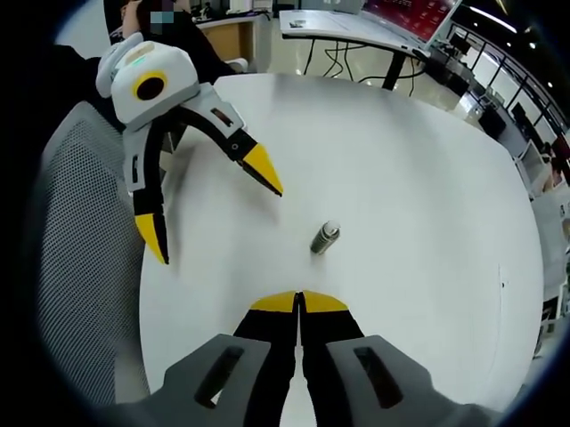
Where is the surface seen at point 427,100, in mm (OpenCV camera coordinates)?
(1974, -1605, 1880)

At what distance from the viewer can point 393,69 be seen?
387 mm

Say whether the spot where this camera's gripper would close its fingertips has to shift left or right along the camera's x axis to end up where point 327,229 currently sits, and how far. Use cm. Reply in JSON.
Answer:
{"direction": "right", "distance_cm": 2.1}

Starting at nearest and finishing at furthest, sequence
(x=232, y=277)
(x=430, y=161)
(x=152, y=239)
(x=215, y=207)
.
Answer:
(x=152, y=239) → (x=232, y=277) → (x=215, y=207) → (x=430, y=161)

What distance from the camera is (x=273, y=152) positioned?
0.779ft

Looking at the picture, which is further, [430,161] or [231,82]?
[231,82]

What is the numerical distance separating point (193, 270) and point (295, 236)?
0.369 ft

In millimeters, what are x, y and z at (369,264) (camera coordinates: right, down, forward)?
(80, 57, 180)

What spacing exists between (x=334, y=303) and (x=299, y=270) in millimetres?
85

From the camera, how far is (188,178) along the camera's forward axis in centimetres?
21.6

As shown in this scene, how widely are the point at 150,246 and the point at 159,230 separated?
0.017 meters

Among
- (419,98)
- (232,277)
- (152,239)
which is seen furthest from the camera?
(419,98)

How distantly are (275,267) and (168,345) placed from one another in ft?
0.499

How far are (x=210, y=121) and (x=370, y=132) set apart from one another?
0.794ft

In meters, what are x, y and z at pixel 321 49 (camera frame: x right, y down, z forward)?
(0.457, -2.551, 2.148)

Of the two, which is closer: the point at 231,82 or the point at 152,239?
the point at 152,239

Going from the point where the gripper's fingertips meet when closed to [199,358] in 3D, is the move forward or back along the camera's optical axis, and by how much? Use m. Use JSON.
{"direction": "back", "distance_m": 0.084}

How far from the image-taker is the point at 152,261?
0.550 ft

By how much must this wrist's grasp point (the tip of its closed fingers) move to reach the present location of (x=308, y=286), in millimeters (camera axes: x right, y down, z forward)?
(12, 11, 43)

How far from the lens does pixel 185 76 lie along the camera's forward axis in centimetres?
10.2

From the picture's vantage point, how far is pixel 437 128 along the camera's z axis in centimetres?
31.0

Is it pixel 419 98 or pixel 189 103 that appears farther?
pixel 419 98

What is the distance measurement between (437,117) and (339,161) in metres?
0.373

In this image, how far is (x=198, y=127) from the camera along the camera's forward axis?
150mm

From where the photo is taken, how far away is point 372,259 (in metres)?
0.182

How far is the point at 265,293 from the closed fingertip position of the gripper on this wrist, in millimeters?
51

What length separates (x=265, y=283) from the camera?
168 millimetres
